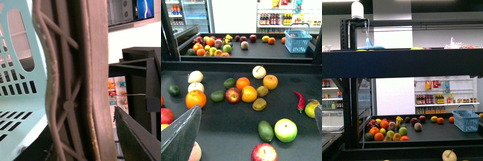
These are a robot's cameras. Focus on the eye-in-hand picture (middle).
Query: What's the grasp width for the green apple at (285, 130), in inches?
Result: The green apple at (285, 130): about 3.3 in.
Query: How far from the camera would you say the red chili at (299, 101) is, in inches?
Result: The camera is 27.5 in from the red chili at (299, 101).
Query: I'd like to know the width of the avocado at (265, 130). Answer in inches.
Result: 2.1 in, roughly.
